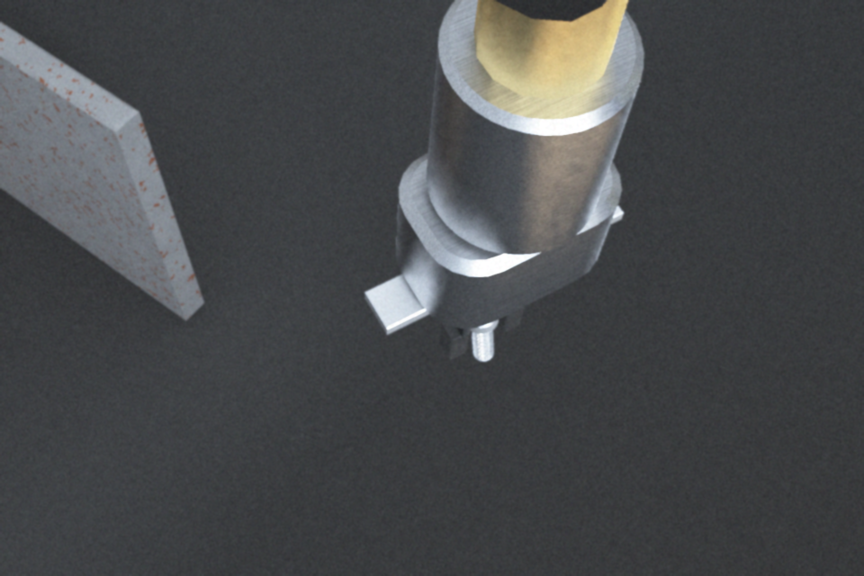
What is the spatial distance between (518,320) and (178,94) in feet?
4.490

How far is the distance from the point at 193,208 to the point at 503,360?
499 mm

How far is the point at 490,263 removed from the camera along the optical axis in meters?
0.405

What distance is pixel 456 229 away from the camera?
0.402m

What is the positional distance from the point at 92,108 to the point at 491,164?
990 mm

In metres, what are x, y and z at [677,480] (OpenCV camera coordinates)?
(0.301, 0.236, 1.450)

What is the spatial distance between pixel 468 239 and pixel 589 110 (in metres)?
0.080

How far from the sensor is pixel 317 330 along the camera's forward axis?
157.0 centimetres

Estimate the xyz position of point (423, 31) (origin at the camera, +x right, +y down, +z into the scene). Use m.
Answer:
(-0.013, -0.404, 1.857)

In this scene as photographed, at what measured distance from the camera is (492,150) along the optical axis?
1.149 feet

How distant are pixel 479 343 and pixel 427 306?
9.6 cm

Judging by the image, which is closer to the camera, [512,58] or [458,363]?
[512,58]

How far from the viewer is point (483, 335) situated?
0.526 metres

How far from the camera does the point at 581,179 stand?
0.367 m

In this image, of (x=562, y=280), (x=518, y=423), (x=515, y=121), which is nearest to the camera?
(x=515, y=121)

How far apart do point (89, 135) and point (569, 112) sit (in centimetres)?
105.9

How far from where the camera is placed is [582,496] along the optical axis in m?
1.441

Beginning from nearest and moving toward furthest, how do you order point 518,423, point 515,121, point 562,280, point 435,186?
point 515,121 → point 435,186 → point 562,280 → point 518,423

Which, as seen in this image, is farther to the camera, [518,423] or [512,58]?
[518,423]

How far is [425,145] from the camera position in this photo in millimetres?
1735

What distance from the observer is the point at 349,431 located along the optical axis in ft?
4.893

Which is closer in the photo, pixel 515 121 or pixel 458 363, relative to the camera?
pixel 515 121

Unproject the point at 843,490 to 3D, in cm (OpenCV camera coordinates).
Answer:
(50.2, 24.8, 144.0)
